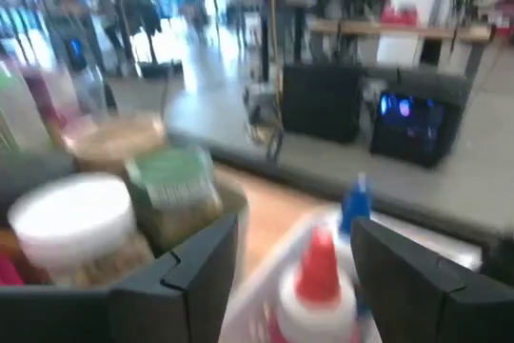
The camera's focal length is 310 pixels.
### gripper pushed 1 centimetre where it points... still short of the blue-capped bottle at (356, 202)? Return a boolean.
true

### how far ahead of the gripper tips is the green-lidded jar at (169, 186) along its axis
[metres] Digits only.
0.043

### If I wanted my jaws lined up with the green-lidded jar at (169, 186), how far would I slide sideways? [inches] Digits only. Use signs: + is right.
-2.4

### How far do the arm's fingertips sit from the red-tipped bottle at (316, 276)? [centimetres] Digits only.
1.8

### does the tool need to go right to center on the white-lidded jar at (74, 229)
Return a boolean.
false

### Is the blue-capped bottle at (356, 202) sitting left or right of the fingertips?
right

